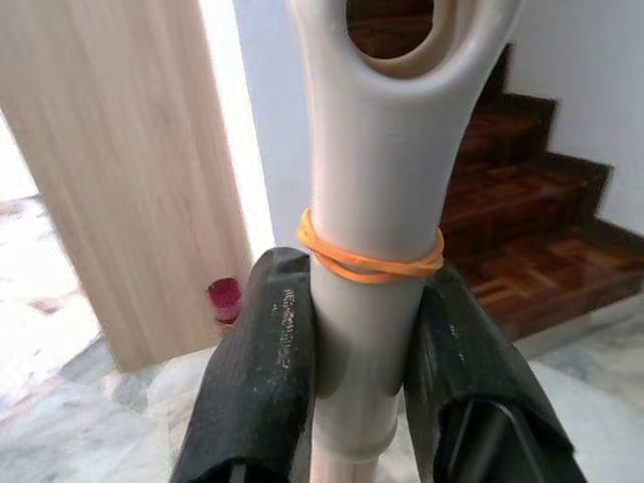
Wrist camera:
1. Please tell me the depth of the surface at (63, 397) as seen from the camera. I need it in mm. Leave out the unit.
1168
2. Please compare the surface at (73, 384) and the surface at (400, 375) and say which is nearer to the camera.
surface at (400, 375)
3. Find the depth of the surface at (143, 213). I need it in mm. Leave out the unit.
1031
4. Please report the distance between the lens and the surface at (165, 293). I need it in mm. Leave out the unit.
1157
